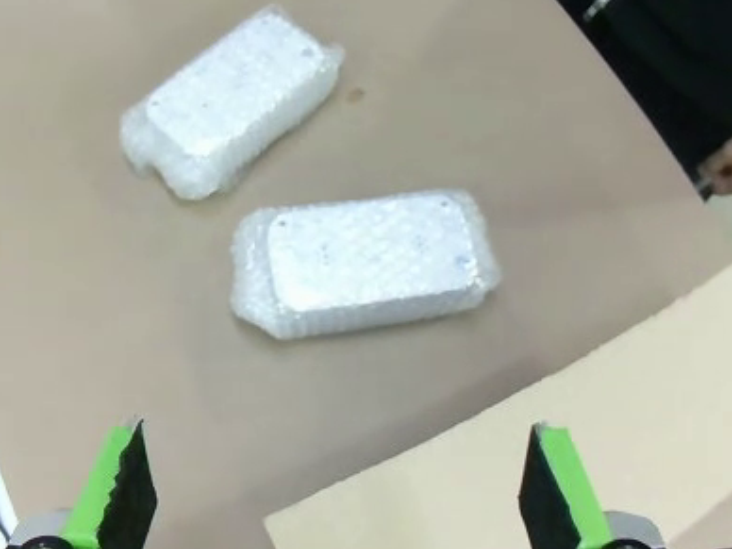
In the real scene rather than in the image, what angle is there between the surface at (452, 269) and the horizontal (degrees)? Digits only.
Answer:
0
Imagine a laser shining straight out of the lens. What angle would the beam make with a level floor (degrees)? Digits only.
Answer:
68
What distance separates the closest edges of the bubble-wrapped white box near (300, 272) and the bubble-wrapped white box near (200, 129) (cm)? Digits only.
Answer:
3.9
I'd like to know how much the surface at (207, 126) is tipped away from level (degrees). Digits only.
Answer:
2
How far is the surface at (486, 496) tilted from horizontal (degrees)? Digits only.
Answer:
6
